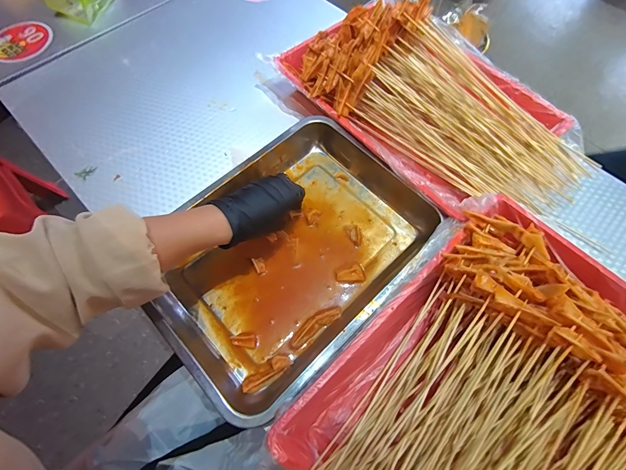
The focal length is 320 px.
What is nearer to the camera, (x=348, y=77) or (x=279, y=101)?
(x=348, y=77)

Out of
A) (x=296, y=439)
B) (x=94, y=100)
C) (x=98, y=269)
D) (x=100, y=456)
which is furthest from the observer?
(x=94, y=100)

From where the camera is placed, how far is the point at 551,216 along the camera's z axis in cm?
46.6

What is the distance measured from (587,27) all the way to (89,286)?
7.784 feet

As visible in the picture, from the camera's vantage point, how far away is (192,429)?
42.0cm

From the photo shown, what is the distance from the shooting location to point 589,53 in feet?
5.123

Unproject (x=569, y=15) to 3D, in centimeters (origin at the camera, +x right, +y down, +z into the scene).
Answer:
(133.5, -113.8, 166.9)

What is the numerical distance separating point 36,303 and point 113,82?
1.565ft

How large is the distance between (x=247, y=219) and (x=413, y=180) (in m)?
0.217

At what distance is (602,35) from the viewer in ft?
5.305

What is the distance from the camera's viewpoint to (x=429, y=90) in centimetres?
47.1

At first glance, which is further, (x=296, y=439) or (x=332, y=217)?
(x=332, y=217)

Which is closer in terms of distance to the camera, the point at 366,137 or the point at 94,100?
the point at 366,137

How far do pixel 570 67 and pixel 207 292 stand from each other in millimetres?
1974

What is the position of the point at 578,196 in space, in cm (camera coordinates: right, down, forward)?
(39.7, -5.8, 48.0)

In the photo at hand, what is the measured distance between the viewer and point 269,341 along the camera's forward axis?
0.391m

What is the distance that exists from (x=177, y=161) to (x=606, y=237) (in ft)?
2.100

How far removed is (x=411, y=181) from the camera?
414 mm

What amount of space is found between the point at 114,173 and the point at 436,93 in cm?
49.8

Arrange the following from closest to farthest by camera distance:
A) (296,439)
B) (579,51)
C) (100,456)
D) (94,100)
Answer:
1. (296,439)
2. (100,456)
3. (94,100)
4. (579,51)

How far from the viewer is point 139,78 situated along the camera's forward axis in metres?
0.574

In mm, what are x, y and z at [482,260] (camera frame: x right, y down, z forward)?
(181, 27, 342)

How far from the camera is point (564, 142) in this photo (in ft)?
1.534
